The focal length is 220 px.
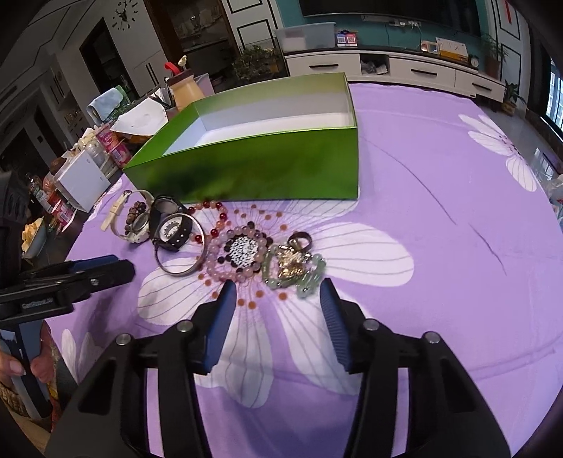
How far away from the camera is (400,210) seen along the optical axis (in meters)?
0.173

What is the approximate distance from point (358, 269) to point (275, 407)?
115 mm

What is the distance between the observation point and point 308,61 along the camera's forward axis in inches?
52.82

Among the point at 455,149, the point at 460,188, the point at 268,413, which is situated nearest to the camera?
the point at 268,413

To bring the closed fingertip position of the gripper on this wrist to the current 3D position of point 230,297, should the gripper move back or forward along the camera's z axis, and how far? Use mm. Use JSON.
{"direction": "back", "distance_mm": 22}

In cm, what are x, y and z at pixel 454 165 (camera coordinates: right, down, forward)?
(21.3, -7.7, 18.8)

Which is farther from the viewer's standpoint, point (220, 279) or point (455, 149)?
point (455, 149)

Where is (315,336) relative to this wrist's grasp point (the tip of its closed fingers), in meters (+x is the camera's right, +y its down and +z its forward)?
(0.024, 0.035, 0.001)

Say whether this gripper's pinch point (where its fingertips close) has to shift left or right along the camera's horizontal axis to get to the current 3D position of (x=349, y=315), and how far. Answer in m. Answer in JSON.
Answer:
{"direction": "right", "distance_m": 0.029}

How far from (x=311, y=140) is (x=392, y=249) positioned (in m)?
0.106

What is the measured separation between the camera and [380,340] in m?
0.065

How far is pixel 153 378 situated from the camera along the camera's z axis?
127 mm

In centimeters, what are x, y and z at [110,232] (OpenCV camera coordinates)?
(-26.9, 0.5, 27.1)

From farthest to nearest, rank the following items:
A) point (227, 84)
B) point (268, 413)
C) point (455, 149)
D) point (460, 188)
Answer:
point (227, 84), point (455, 149), point (460, 188), point (268, 413)

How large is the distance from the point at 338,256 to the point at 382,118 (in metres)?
0.253

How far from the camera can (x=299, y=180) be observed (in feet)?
0.618

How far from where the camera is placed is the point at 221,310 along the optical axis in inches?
3.55

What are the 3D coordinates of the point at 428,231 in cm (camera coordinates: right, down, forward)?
(12.8, 0.2, 15.2)

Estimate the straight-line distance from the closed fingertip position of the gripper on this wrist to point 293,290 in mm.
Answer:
29

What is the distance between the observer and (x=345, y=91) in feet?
0.897

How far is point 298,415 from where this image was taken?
0.098 meters

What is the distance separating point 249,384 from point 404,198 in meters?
0.203

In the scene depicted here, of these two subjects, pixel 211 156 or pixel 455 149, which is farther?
pixel 455 149

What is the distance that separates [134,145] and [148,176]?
37.4cm

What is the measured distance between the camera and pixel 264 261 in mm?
174

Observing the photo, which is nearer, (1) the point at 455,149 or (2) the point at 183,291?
(2) the point at 183,291
